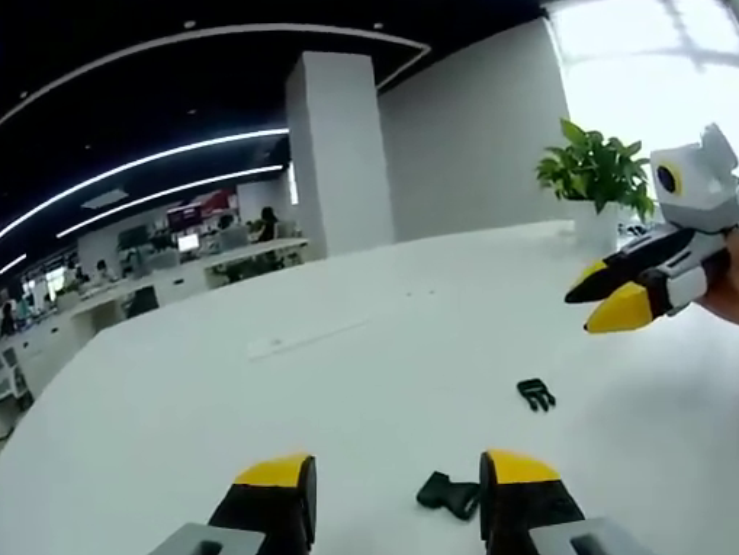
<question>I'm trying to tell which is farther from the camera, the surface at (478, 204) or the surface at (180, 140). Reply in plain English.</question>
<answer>I think the surface at (180, 140).</answer>
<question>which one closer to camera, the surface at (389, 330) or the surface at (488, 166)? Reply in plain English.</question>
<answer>That would be the surface at (389, 330).</answer>
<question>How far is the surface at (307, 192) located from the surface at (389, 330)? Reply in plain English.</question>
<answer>approx 2.2 metres</answer>
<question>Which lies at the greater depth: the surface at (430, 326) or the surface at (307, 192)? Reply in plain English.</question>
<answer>The surface at (307, 192) is farther.</answer>
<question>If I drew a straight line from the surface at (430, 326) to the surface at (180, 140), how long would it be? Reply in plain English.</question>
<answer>About 4.4 metres.</answer>
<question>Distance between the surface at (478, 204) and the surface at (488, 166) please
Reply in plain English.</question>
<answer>My estimate is 0.4 metres.</answer>
